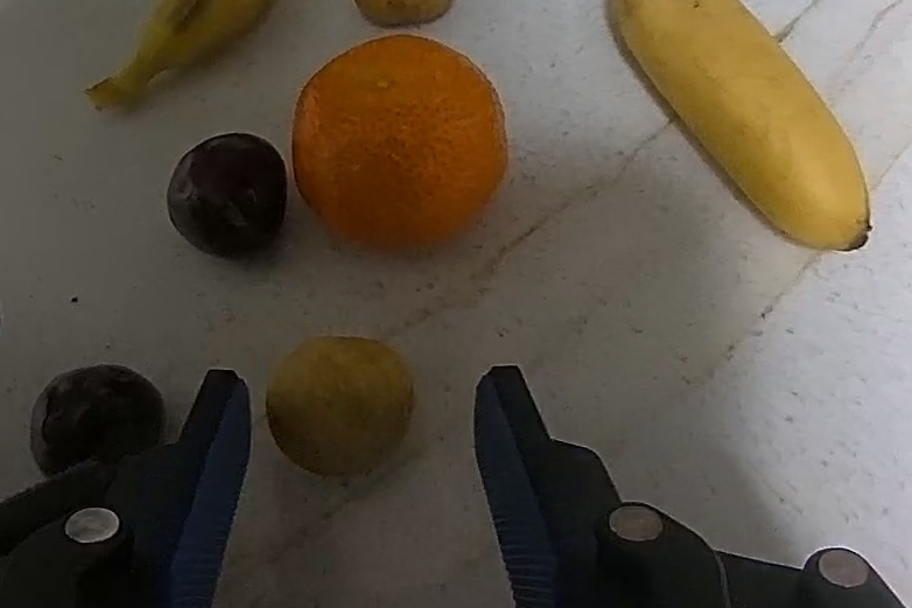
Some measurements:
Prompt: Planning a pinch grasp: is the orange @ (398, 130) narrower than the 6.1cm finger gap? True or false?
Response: True

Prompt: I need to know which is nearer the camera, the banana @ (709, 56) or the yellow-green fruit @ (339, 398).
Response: yellow-green fruit

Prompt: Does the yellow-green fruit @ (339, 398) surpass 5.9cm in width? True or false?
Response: False

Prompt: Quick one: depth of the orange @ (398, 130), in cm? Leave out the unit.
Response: 14.0

